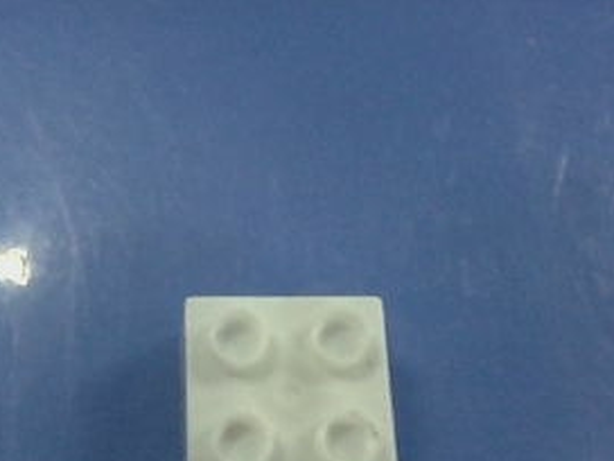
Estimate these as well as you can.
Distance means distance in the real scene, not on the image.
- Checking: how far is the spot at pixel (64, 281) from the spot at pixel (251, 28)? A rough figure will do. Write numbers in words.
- seven centimetres
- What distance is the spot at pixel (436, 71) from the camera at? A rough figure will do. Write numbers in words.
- twenty-two centimetres
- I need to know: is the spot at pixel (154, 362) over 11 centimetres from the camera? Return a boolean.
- true
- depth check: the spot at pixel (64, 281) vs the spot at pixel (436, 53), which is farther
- the spot at pixel (436, 53)
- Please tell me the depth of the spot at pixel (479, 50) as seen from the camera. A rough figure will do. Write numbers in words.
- twenty-two centimetres
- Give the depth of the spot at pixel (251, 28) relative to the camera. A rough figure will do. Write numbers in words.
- twenty-one centimetres
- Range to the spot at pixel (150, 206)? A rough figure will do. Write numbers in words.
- twenty centimetres
